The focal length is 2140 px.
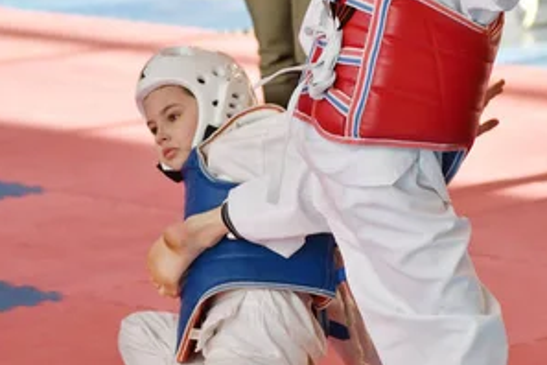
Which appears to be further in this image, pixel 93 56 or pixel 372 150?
pixel 93 56

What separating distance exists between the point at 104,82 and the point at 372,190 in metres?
6.17

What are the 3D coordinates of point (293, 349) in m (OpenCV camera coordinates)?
(0.04, 0.35, 4.47)

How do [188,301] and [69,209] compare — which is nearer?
[188,301]

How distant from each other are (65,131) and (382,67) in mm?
5058

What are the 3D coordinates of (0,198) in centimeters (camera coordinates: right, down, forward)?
(-97, 6, 767)

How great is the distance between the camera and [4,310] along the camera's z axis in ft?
20.2

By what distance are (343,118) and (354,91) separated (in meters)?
0.06

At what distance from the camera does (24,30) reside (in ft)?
38.3

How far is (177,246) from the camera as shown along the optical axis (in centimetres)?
444

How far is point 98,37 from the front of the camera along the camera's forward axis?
37.4 feet

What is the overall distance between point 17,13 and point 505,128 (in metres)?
4.24

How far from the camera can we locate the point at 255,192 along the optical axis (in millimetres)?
4326

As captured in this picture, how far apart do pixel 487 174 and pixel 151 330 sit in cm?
346

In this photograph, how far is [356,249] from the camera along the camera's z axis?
4.05 m

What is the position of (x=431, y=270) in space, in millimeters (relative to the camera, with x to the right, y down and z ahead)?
(294, 162, 3967)

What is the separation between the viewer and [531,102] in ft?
31.0

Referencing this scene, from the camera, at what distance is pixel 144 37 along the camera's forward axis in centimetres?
1136

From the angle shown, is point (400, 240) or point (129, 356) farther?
point (129, 356)

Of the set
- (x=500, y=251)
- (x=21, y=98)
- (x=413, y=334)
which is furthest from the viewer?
(x=21, y=98)

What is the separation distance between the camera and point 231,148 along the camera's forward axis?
4540 millimetres

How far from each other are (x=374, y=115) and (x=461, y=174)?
13.4 ft

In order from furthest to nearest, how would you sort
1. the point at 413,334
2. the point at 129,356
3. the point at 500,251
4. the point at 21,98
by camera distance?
the point at 21,98 → the point at 500,251 → the point at 129,356 → the point at 413,334
